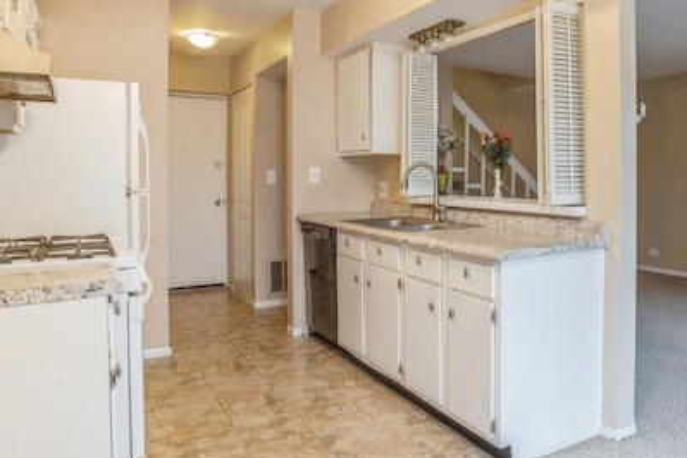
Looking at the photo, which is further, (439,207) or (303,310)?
(303,310)

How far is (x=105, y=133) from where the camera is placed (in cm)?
285

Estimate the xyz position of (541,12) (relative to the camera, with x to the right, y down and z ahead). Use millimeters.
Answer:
(938, -1021, 2454)

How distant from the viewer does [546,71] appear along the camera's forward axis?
2439mm

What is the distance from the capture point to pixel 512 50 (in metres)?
3.22

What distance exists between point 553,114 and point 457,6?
934mm

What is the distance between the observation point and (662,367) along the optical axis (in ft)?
10.8

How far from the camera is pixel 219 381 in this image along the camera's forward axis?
337 centimetres

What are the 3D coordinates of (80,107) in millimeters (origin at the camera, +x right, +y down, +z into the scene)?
(-1256, -591, 2813)

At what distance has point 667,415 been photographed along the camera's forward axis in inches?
103

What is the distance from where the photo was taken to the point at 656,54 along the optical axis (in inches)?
203

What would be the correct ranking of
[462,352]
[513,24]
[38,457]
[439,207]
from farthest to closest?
[439,207] → [513,24] → [462,352] → [38,457]

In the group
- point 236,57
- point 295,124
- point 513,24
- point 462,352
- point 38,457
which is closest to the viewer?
point 38,457

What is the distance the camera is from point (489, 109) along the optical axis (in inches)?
149

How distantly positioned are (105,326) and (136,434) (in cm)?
60

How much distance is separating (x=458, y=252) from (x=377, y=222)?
1292 mm

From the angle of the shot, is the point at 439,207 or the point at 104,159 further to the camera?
the point at 439,207

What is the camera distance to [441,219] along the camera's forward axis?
350 centimetres

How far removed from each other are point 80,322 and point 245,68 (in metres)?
4.33

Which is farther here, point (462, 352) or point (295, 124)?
point (295, 124)

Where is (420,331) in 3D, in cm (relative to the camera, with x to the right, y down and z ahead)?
(40, 52, 274)

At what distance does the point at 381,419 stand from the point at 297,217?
1847mm

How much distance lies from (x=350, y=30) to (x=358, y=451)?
2.73m
